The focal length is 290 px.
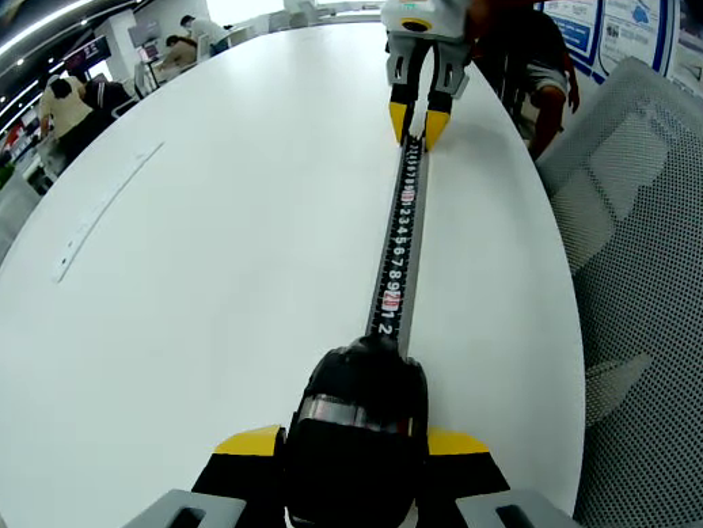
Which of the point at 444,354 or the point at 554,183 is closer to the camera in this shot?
the point at 444,354

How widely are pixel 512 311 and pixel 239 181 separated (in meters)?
0.288

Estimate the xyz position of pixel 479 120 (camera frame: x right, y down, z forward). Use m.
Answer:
(0.168, -0.197, 0.326)

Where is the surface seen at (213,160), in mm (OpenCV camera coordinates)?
(-181, -138, 333)

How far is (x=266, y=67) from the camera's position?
0.622 meters

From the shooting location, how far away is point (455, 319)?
0.175 meters

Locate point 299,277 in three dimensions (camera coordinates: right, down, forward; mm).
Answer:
(-38, 10, 208)

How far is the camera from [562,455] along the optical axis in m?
0.111

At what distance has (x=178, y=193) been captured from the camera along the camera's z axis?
0.304m

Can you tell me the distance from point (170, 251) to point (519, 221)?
32.4cm

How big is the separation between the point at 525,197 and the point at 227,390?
295 mm

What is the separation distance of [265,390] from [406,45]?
1.103ft

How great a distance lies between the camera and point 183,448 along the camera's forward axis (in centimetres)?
14.0

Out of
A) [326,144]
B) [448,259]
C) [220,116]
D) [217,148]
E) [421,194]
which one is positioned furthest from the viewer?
[220,116]

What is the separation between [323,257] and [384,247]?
4.6cm

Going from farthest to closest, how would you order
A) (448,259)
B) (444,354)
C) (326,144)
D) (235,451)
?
1. (326,144)
2. (448,259)
3. (444,354)
4. (235,451)

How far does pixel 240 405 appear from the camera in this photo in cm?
15.7

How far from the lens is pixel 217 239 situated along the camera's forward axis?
9.58 inches

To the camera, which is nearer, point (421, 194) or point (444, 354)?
point (444, 354)

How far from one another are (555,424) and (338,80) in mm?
568

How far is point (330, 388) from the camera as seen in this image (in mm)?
92

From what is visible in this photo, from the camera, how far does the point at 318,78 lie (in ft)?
1.581

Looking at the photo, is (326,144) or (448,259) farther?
(326,144)
